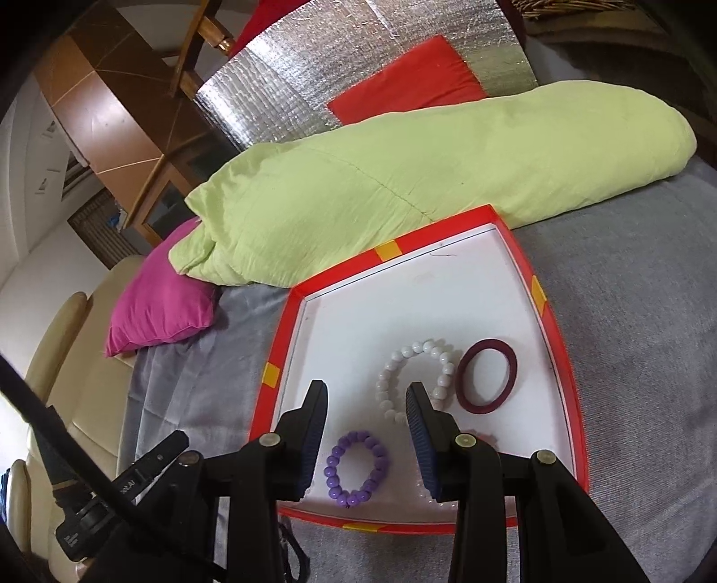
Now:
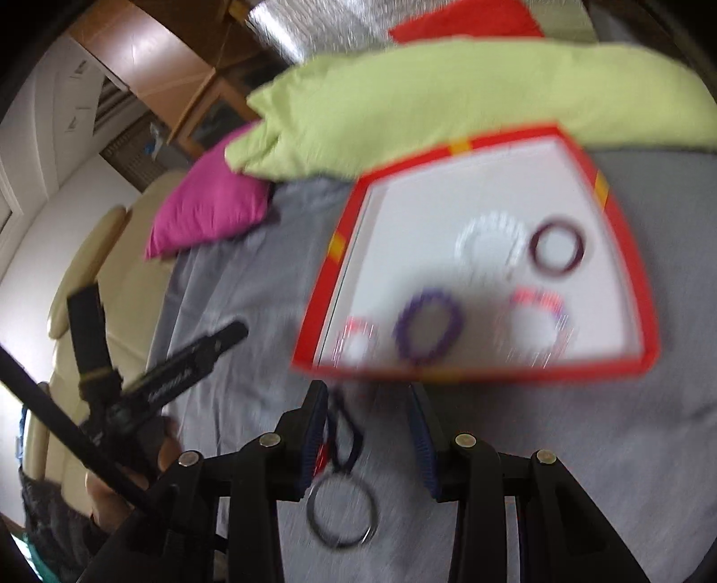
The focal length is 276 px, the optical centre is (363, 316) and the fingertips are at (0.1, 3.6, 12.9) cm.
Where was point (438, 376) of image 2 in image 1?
[363, 526]
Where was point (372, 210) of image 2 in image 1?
[305, 329]
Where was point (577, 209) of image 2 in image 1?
[513, 316]
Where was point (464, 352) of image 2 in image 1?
[388, 500]
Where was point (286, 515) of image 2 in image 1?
out of view
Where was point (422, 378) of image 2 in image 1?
[347, 527]
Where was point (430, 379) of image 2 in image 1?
[357, 529]
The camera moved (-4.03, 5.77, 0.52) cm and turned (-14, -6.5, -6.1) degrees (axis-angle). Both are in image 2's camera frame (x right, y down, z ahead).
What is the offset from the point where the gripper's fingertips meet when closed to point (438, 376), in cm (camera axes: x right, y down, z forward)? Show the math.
In image 1: (363, 526)
Lens distortion: too large to triangulate
Depth ≈ 15.1 cm
Right of the camera ≈ 4.3 cm
Down from the camera ≈ 3.4 cm
From the fingertips = (right, down, depth) - fingertips = (4.3, 3.4, 15.1) - (0.1, 3.6, 12.9) = (4.2, -0.2, 2.2) cm
Would the fingertips close on that exact spot? no
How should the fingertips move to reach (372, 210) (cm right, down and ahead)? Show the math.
In image 1: (305, 329)
Lens distortion: too large to triangulate
Depth ≈ 32.4 cm
Right of the camera ≈ 1.1 cm
Down from the camera ≈ -13.1 cm
From the fingertips = (right, down, depth) - fingertips = (1.1, -13.1, 32.4) - (0.1, 3.6, 12.9) = (1.0, -16.7, 19.5) cm
Would the fingertips close on that exact spot? no
